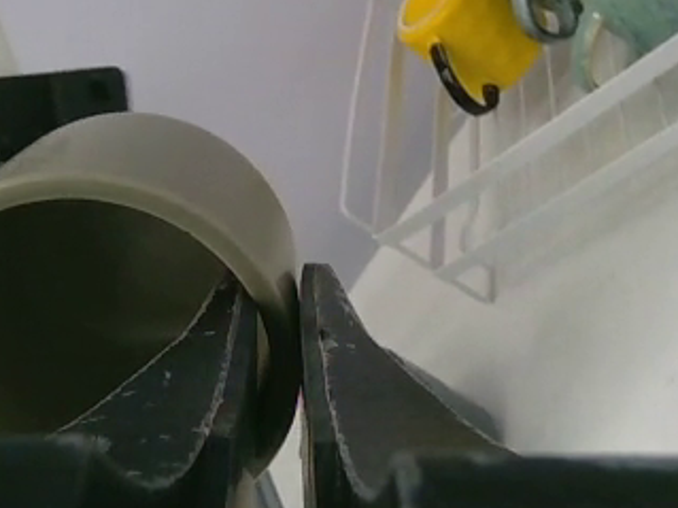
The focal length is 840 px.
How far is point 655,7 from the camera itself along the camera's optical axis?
44.7cm

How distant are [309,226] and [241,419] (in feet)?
2.42

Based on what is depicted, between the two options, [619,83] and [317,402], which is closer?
[317,402]

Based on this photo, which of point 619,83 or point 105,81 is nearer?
point 105,81

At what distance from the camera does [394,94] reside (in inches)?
26.01

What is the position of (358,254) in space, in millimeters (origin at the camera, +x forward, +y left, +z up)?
(845, -19, 1)

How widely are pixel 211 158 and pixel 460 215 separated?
53.6cm

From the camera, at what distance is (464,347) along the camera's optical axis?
0.62m

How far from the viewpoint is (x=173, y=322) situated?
174 mm

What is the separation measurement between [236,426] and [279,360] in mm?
20

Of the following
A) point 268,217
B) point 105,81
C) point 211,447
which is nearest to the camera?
point 211,447

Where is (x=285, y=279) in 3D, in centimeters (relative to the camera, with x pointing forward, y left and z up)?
(13.0, 0.8, -0.4)

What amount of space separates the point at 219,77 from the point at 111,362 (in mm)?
604

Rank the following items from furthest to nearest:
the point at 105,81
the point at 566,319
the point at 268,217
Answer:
1. the point at 566,319
2. the point at 105,81
3. the point at 268,217

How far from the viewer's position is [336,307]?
12.1cm

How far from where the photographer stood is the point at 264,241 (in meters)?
0.13

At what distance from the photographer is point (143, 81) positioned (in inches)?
28.42

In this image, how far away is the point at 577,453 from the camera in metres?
0.51

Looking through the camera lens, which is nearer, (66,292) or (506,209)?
(66,292)

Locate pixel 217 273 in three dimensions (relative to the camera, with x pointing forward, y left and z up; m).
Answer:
(0.170, 0.025, -0.004)

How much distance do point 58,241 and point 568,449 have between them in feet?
1.31

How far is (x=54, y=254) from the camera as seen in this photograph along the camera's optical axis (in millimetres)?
164

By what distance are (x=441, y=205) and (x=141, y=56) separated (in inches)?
13.17
